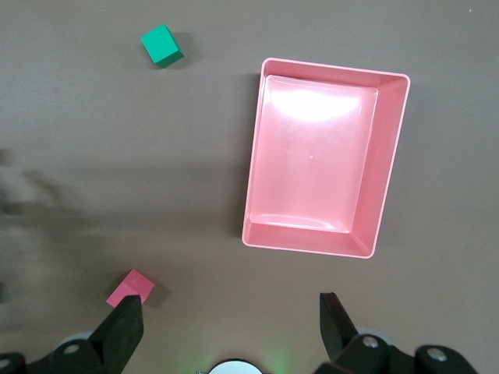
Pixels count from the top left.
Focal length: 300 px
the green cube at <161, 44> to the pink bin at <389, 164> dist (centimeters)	45
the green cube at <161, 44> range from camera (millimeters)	528
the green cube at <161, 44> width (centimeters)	5
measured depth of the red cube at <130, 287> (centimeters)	63
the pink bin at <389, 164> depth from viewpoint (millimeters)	528
